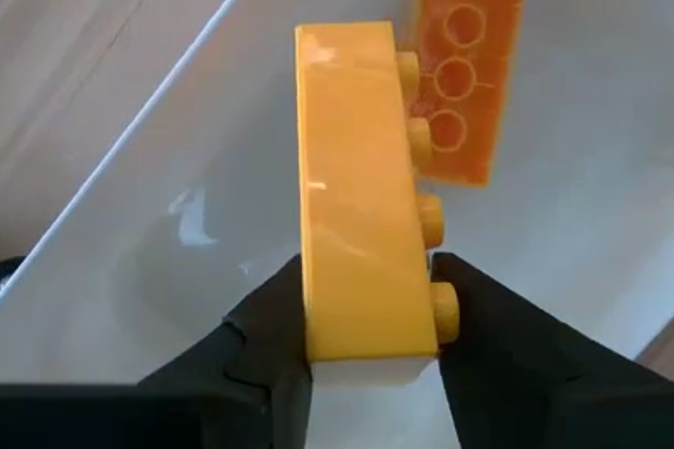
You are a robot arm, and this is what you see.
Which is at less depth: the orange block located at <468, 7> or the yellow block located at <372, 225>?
The yellow block.
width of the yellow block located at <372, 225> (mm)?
~19 mm.
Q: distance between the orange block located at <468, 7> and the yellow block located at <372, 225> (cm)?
~10.4 cm.
